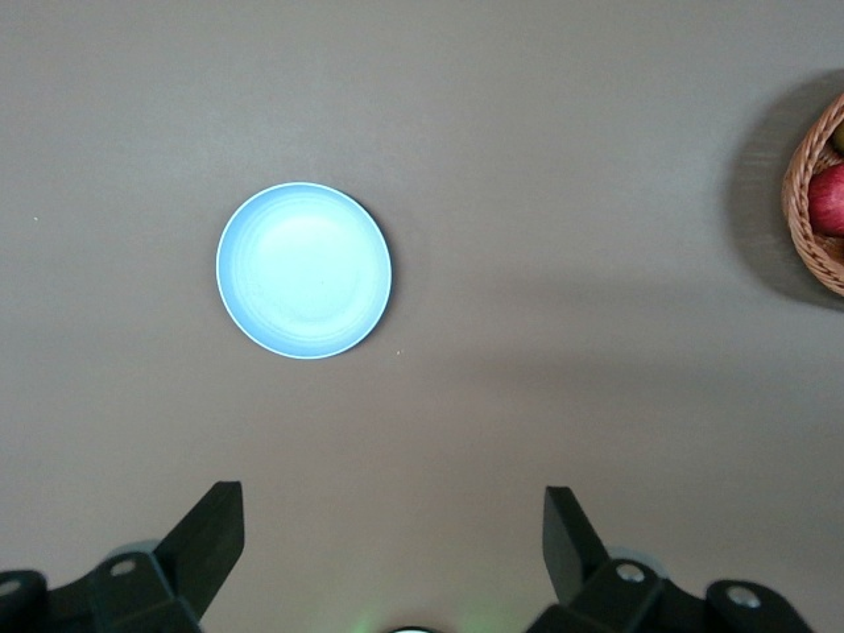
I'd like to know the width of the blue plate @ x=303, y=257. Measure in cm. 19.8
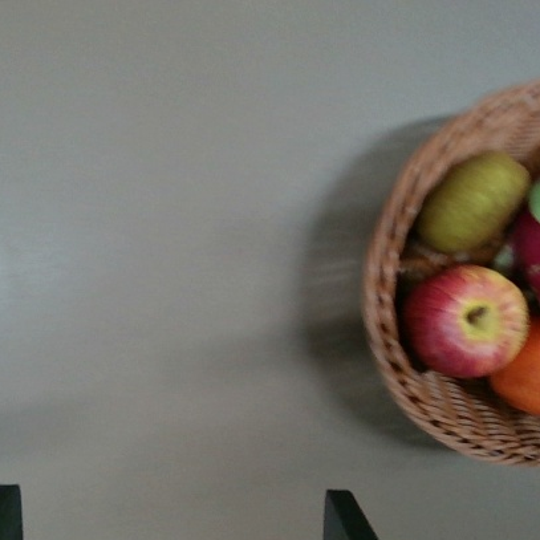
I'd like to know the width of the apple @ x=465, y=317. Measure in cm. 7.1
